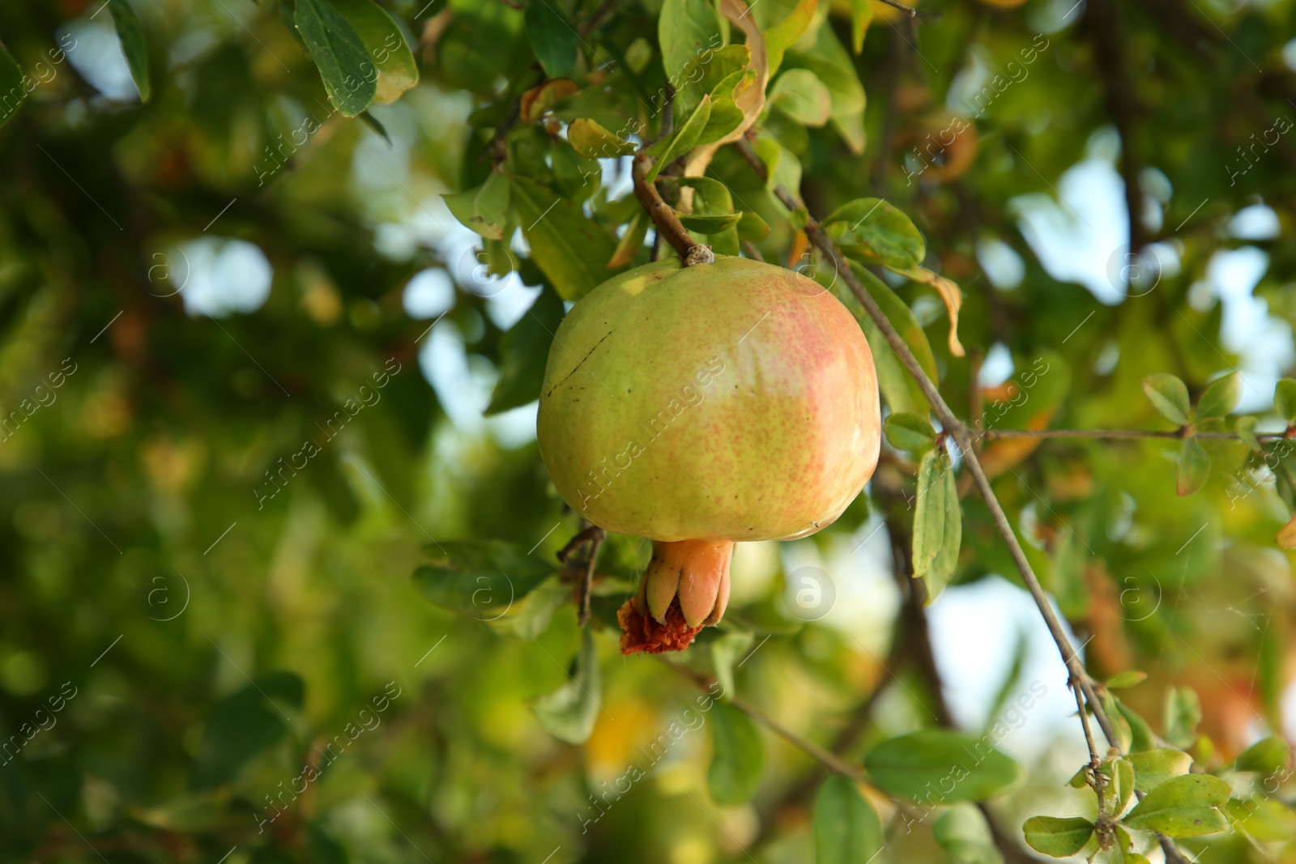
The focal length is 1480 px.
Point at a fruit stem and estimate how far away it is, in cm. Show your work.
Pixel: (667, 218)
Edges: (635, 155), (699, 263)
Apparent size = √((699 - 635)² + (263 - 155)²) = 126 px
Physical size ≈ 2.9 cm
Distance = focal length · physical size / apparent size = 1480 · 2.9 / 126 = 34.1 cm
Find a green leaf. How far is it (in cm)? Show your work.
Pixel: (941, 766)
Edges: (865, 762), (1021, 771)
Apparent size = √((1021 - 865)² + (771 - 762)²) = 156 px
Physical size ≈ 4.8 cm
Distance = focal length · physical size / apparent size = 1480 · 4.8 / 156 = 45.5 cm
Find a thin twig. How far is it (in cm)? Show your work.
Pixel: (961, 440)
Edges: (743, 140), (1111, 736)
Apparent size = √((1111 - 743)² + (736 - 140)²) = 700 px
Physical size ≈ 16.4 cm
Distance = focal length · physical size / apparent size = 1480 · 16.4 / 700 = 34.7 cm
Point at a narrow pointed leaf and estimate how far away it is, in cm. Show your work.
Pixel: (928, 513)
Edges: (923, 574), (932, 449)
Apparent size = √((932 - 923)² + (574 - 449)²) = 125 px
Physical size ≈ 3.0 cm
Distance = focal length · physical size / apparent size = 1480 · 3.0 / 125 = 35.5 cm
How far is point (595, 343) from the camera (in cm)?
32.8
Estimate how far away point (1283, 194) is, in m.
0.621
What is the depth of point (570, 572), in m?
0.416
